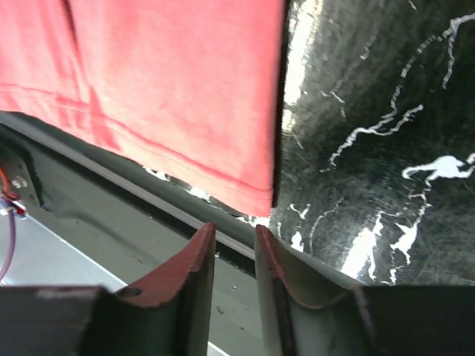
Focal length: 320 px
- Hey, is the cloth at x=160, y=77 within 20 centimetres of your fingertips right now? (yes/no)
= yes
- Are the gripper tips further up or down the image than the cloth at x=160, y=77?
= down
